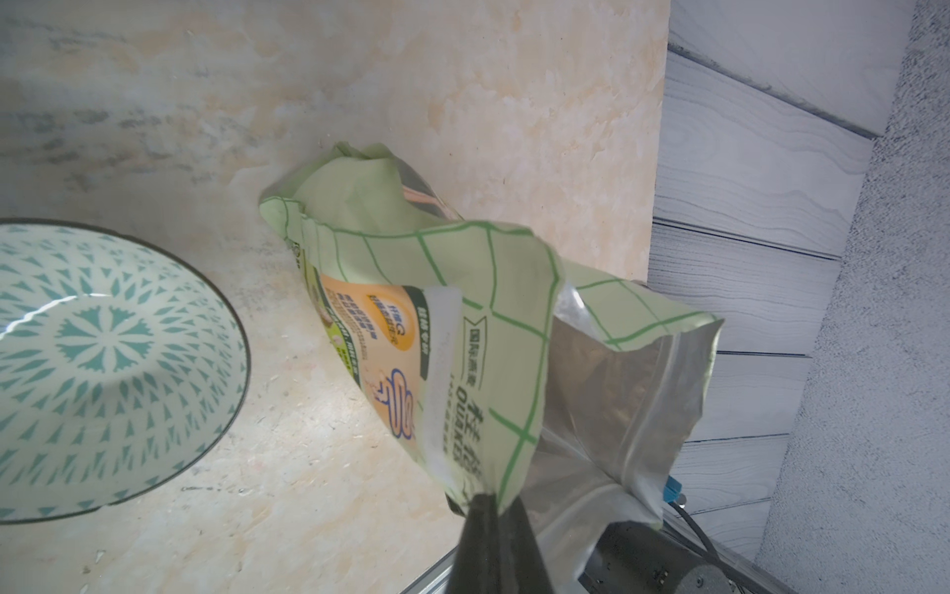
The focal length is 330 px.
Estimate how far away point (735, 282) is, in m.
0.497
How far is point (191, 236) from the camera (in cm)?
18.6
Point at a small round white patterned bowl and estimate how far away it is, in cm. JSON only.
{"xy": [126, 357], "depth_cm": 17.4}
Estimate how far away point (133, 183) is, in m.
0.168
